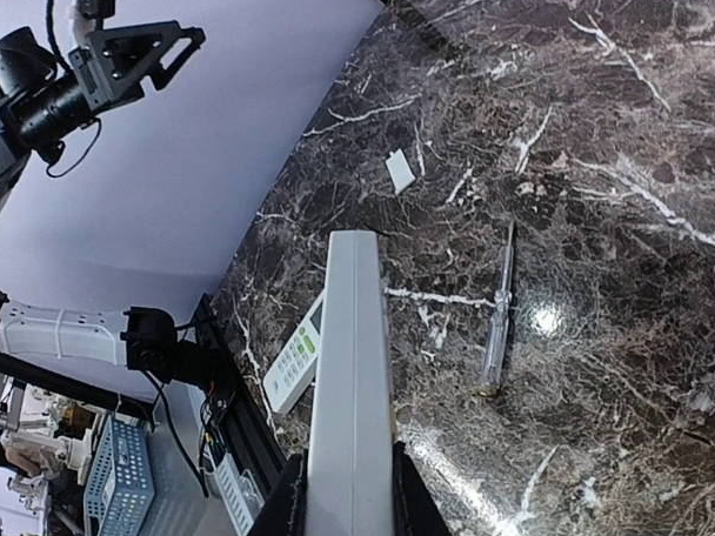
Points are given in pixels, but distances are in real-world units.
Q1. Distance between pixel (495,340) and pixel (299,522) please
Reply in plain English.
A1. The real-world distance between pixel (495,340) and pixel (299,522) is approximately 22.1 centimeters.

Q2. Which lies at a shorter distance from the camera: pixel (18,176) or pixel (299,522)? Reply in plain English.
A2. Checking pixel (18,176) against pixel (299,522), the one with less depth is pixel (299,522).

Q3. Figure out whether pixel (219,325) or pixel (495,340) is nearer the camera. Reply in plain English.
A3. The nearer to the camera, of pixel (495,340) and pixel (219,325), is pixel (495,340).

